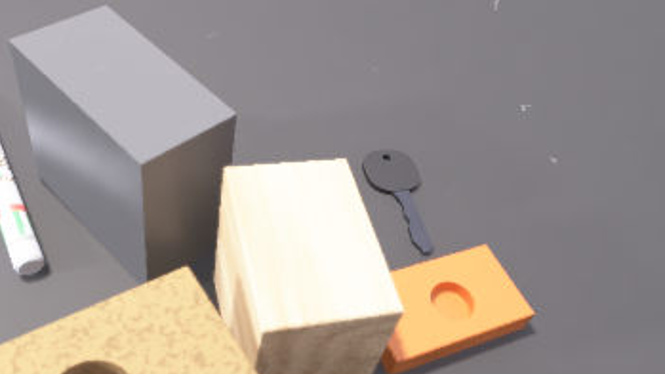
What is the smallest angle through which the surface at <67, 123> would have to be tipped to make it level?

90 degrees

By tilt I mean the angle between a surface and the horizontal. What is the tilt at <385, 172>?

0 degrees

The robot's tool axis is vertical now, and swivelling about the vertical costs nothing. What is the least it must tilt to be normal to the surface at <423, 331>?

0 degrees

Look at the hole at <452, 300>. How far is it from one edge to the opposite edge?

1.7 centimeters

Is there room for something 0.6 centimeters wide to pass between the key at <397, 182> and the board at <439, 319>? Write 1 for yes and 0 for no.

1

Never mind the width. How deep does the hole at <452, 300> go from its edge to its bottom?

0.6 centimeters

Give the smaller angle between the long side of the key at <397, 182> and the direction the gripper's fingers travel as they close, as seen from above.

74 degrees

